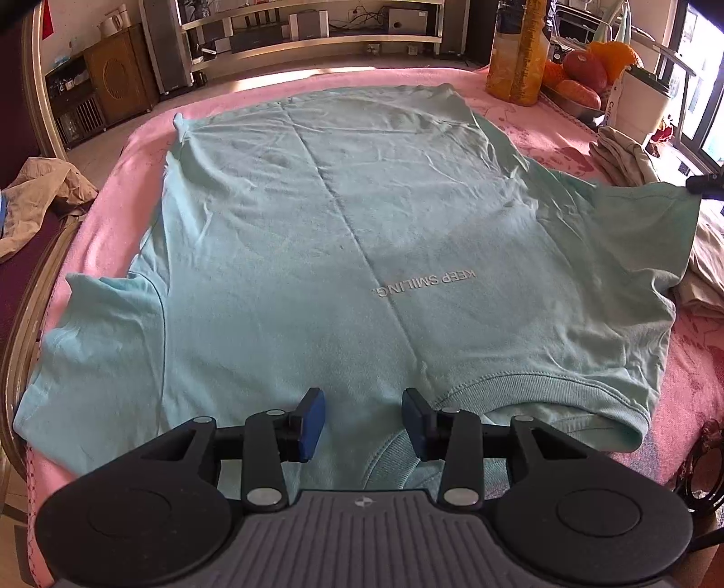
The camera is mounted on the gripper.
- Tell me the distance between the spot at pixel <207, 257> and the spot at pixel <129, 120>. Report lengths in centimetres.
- The direct distance between the spot at pixel <207, 257> and the spot at pixel <129, 120> works out to 228.4 cm.
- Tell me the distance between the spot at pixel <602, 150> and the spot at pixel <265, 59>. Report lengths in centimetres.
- The direct distance between the spot at pixel <602, 150> and the spot at pixel <265, 59> works out to 229.7 cm.
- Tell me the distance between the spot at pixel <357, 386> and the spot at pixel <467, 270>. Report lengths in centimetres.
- The direct distance between the spot at pixel <357, 386> and the spot at pixel <467, 270> works out to 10.6 cm.
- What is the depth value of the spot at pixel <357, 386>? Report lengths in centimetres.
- The spot at pixel <357, 386> sits 16.9 cm from the camera.
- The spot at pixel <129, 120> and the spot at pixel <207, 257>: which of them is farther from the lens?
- Out of the spot at pixel <129, 120> and the spot at pixel <207, 257>, the one further from the camera is the spot at pixel <129, 120>.
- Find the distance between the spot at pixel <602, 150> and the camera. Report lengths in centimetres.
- Seen from the camera, the spot at pixel <602, 150> lies at a depth of 29.8 cm.
